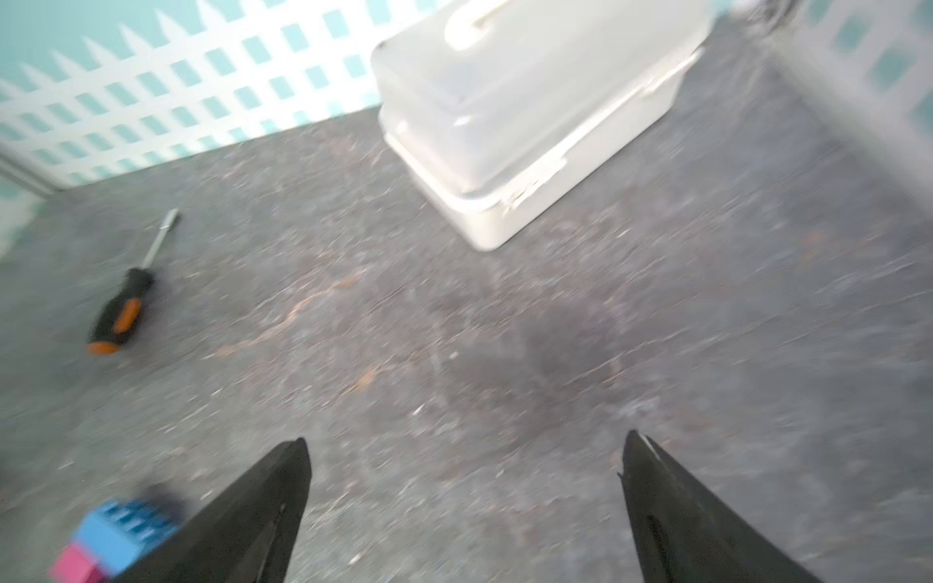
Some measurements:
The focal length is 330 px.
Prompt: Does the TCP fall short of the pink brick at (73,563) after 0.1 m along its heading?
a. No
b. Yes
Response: a

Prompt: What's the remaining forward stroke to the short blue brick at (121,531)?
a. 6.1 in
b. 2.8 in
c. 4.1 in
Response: b

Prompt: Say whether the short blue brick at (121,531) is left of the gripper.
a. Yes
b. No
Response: a

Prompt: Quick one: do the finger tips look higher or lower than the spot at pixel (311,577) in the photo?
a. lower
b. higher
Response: b

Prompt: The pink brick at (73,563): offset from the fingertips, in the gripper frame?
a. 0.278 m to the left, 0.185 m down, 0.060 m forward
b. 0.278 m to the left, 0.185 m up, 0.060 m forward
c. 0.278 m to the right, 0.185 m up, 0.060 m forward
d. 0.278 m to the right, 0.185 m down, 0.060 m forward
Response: a

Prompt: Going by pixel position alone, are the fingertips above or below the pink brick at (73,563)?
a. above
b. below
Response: a

